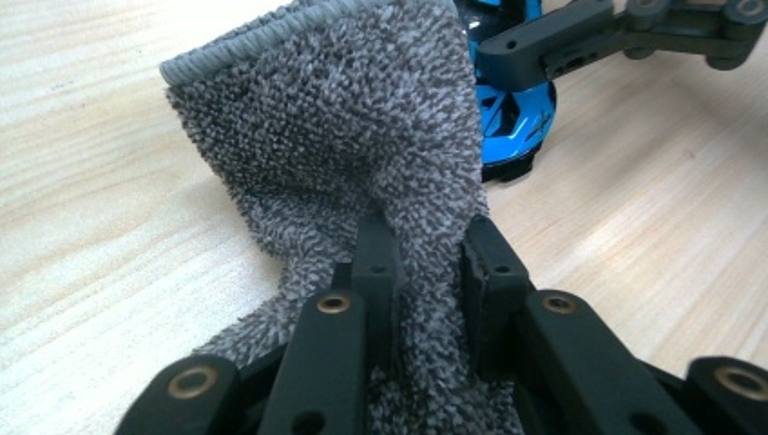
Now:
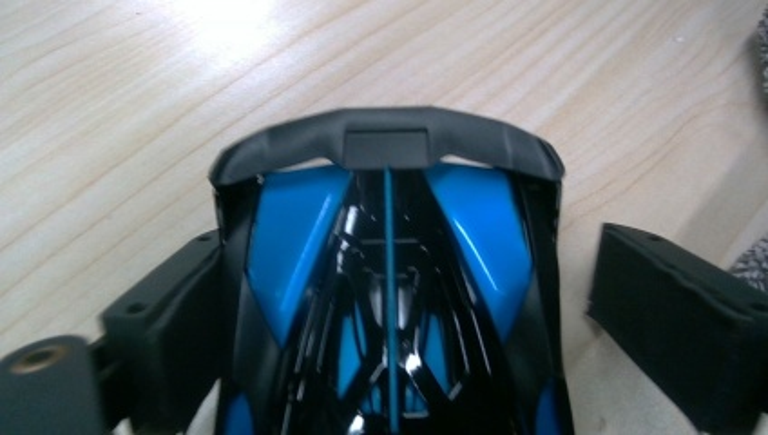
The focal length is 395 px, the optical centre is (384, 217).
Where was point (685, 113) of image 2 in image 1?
out of view
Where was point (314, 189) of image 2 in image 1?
out of view
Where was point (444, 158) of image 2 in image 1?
out of view
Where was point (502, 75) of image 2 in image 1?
out of view
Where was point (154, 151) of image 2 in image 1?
out of view
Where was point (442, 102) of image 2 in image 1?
out of view
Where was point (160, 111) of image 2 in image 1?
out of view
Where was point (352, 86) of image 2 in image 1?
out of view
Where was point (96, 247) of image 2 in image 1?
out of view
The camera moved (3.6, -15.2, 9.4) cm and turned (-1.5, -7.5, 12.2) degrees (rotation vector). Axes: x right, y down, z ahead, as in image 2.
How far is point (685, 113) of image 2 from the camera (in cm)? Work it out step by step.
Same point in image 1: out of view, so can't triangulate
Estimated depth ≈ 12.3 cm
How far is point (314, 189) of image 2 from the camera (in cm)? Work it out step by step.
Same point in image 1: out of view, so can't triangulate
Estimated depth ≈ 7.2 cm
